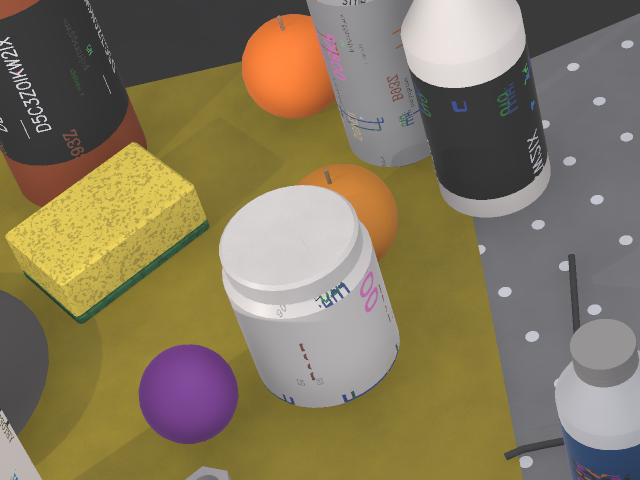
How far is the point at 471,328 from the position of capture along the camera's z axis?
975 mm

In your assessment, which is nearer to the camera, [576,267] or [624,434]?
[624,434]

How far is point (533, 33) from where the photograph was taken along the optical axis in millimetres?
2216

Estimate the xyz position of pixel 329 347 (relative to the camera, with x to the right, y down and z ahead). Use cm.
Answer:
(0.5, 5.6, 92.0)

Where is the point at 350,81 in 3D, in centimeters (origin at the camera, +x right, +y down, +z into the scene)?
(1.8, -9.2, 102.6)

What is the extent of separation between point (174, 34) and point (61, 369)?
4.604 feet

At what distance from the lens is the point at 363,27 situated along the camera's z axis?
99.1cm

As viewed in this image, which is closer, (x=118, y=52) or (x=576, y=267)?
(x=576, y=267)

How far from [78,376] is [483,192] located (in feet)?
0.841

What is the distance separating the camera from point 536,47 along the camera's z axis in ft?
7.206

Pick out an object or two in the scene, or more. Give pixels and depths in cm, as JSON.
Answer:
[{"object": "ball", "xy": [188, 394], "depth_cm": 92.7}, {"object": "jar", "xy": [309, 296], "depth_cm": 89.5}]

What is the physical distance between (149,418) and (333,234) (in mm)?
142

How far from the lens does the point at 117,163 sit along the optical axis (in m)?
1.081

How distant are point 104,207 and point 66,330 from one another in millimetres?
77

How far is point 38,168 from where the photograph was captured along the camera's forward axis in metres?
1.095

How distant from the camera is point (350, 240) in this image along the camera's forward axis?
901 millimetres

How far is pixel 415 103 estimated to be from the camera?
103.8 cm

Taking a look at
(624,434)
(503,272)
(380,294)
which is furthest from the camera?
(503,272)
